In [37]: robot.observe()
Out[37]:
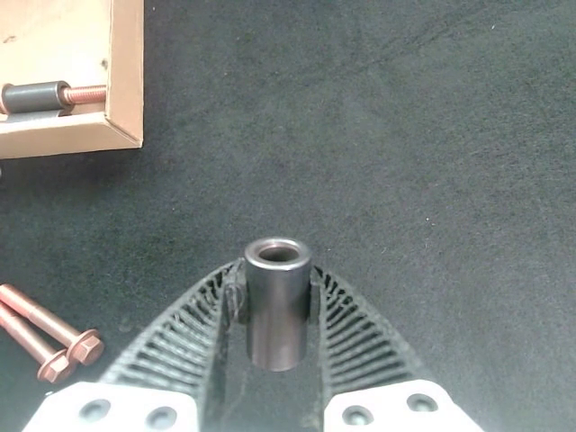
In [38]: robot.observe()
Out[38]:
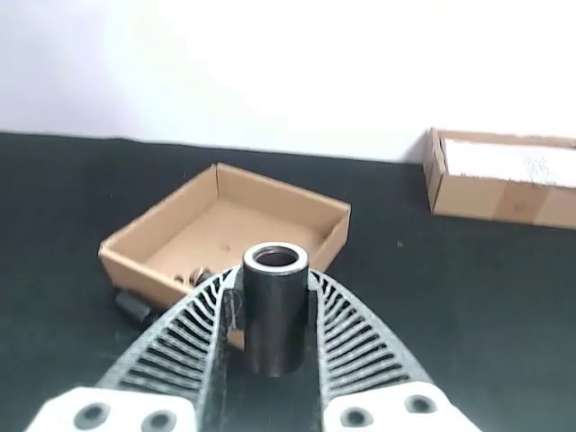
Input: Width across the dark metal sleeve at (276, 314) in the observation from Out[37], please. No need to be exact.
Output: 2cm
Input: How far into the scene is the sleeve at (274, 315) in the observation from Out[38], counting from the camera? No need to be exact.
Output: 12cm
